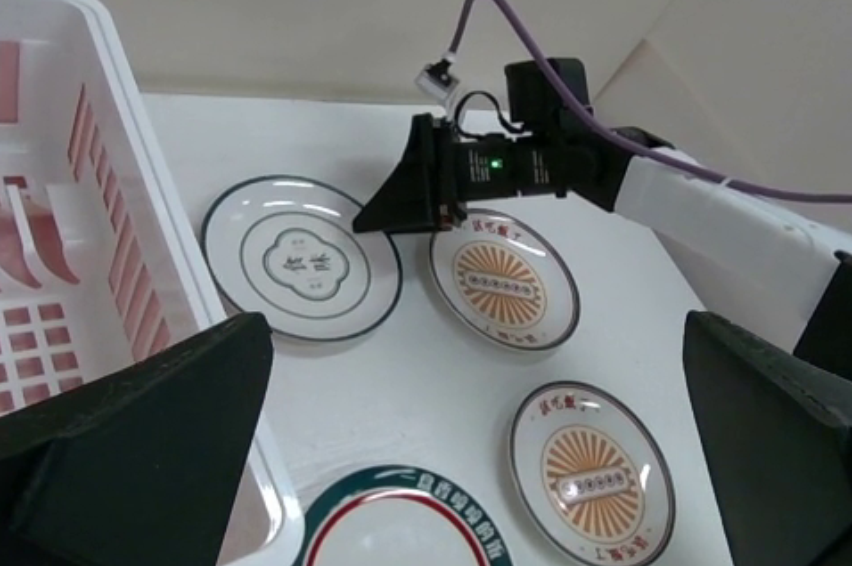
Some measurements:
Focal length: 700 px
<question>How far would my fingertips travel in a straight line to get to the dish rack at column 63, row 266, in meters? Return JSON.</question>
<answer>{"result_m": 0.440}</answer>
